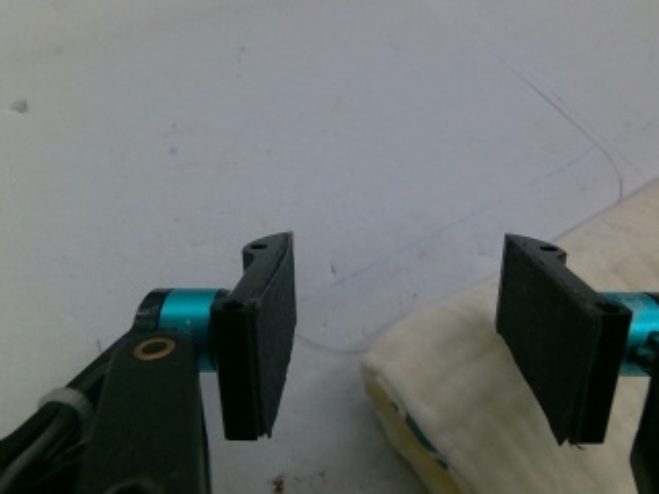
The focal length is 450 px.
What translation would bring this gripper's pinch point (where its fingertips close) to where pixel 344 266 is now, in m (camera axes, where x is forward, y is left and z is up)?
(0.024, 0.011, 0.002)

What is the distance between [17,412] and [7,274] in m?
0.041

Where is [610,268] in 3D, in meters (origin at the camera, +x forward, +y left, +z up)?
(0.123, -0.081, -0.006)

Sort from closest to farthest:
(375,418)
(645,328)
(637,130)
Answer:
(645,328), (375,418), (637,130)

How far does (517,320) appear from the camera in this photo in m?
0.090

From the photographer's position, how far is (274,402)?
0.267 feet

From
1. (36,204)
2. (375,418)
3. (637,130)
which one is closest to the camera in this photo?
(375,418)

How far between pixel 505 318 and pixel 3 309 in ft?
0.423

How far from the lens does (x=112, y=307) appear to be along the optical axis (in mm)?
126

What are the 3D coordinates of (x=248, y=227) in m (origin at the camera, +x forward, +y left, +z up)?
(0.143, 0.025, 0.006)

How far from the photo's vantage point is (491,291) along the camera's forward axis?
4.73 inches

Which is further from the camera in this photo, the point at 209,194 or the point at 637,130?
the point at 637,130

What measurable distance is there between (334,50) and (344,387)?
146mm

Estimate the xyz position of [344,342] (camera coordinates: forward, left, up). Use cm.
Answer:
(12.4, -0.4, -2.6)

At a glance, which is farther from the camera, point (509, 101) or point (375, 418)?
point (509, 101)

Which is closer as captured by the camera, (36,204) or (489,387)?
(489,387)

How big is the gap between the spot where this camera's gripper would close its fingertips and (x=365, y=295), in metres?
0.021

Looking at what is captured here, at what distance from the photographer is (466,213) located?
15.1 cm

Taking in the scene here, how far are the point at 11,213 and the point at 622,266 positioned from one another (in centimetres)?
18.3

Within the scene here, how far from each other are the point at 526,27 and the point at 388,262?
0.161 meters

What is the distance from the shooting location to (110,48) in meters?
0.187

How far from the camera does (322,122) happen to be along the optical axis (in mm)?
171

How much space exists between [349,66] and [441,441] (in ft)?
0.499

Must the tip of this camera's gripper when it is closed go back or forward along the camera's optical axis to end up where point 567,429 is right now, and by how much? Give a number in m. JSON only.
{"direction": "back", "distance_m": 0.042}

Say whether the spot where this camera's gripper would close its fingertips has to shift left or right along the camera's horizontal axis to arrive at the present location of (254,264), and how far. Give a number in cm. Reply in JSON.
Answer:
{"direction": "left", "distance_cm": 3.0}

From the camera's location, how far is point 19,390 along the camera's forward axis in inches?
4.44

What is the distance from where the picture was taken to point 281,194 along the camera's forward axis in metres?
0.151
